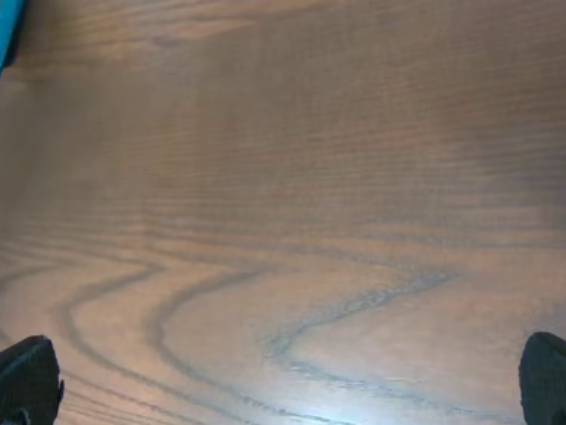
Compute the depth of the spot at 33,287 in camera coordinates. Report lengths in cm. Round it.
40cm
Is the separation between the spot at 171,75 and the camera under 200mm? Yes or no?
no
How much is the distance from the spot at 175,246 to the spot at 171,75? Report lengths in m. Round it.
0.14m
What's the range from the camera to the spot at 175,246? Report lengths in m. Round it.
0.33m
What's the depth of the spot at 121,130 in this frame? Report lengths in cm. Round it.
39cm
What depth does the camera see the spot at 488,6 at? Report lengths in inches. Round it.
10in
